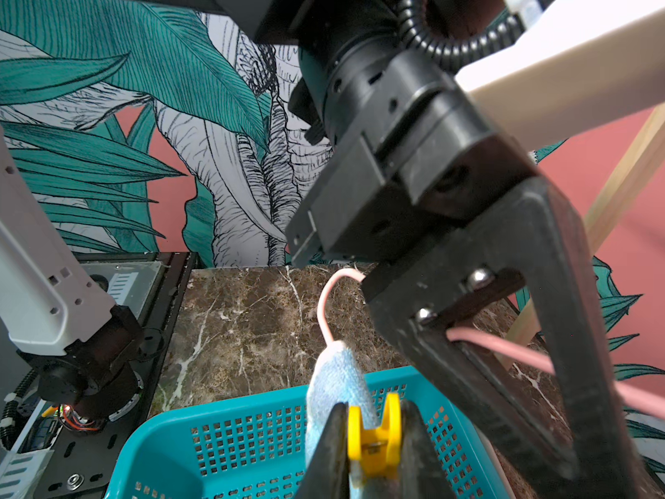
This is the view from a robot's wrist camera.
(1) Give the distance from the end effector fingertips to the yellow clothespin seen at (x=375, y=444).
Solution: 0.5 inches
